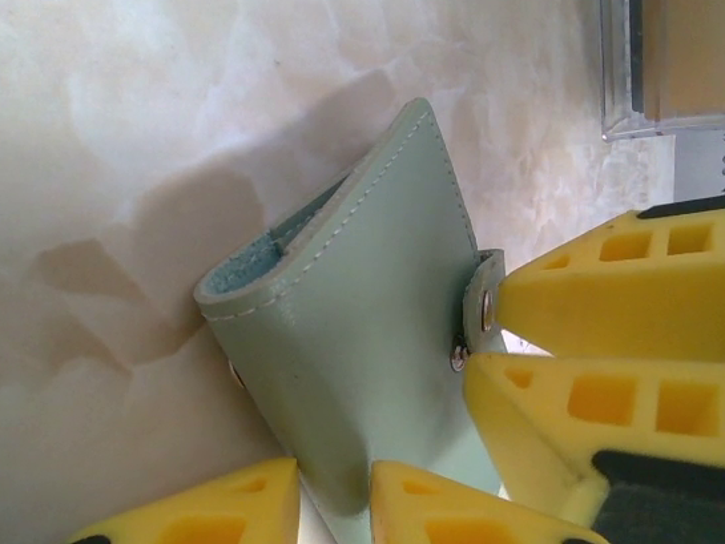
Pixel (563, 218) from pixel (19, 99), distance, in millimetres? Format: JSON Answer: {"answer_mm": 227}
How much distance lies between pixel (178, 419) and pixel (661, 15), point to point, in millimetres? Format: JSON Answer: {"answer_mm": 312}
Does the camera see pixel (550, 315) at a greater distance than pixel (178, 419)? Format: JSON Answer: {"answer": true}
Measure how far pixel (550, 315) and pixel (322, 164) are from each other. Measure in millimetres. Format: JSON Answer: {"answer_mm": 65}
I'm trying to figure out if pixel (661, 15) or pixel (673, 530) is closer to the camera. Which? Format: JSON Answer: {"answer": "pixel (673, 530)"}
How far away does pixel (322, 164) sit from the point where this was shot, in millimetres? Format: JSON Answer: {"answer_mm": 109}
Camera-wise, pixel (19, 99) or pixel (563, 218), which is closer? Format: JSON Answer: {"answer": "pixel (19, 99)"}
